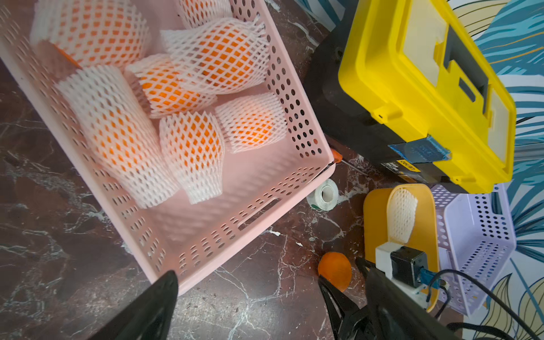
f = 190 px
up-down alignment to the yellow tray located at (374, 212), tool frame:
15.4 cm down
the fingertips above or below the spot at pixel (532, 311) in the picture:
above
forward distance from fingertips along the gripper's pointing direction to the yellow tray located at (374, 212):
24.0 cm
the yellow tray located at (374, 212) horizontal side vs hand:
right
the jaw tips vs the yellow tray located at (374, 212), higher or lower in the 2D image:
lower
